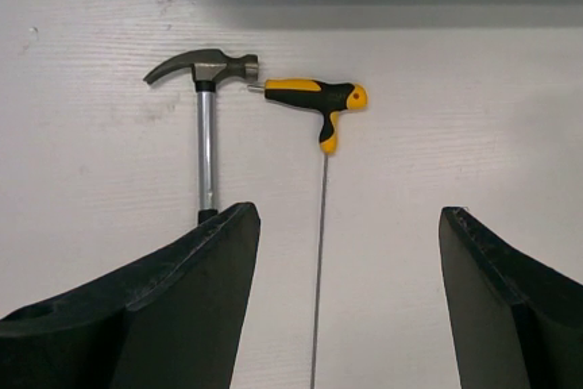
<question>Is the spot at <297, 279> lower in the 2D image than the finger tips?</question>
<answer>Yes</answer>
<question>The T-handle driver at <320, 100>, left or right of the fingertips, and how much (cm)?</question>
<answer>3.1 cm left</answer>
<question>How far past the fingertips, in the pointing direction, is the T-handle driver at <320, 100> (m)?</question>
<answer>About 0.203 m</answer>
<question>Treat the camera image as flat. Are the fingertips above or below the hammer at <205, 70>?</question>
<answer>Below</answer>
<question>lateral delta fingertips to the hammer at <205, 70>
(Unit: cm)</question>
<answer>11.3 cm left</answer>
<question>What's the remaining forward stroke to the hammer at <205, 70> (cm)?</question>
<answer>About 20.6 cm</answer>
